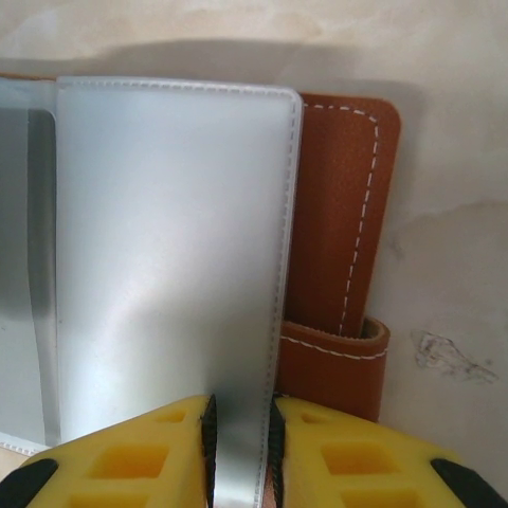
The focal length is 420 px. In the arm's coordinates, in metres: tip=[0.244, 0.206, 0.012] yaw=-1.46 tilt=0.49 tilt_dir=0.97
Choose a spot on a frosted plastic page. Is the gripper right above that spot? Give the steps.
Frosted plastic page: at (175, 180)
Where the gripper would land: (245, 415)
Error right in the picture ≈ -0.009 m
Error up in the picture ≈ 0.051 m
Picture right, in the arm's axes = (cos(yaw), sin(yaw)) = (cos(-1.46), sin(-1.46)) = (0.111, -0.994)
Picture up, in the arm's axes = (-sin(yaw), cos(yaw)) = (0.994, 0.111)
Move = error right × picture right + error up × picture up = -0.009 × (0.111, -0.994) + 0.051 × (0.994, 0.111) = (0.050, 0.015) m
Goal = tip + move = (0.244, 0.206) + (0.050, 0.015) = (0.294, 0.221) m
Distance to move = √(0.050² + 0.015²) = 0.052 m
Lined up (within 0.02 m)? 0.052 ≥ 0.02, so no
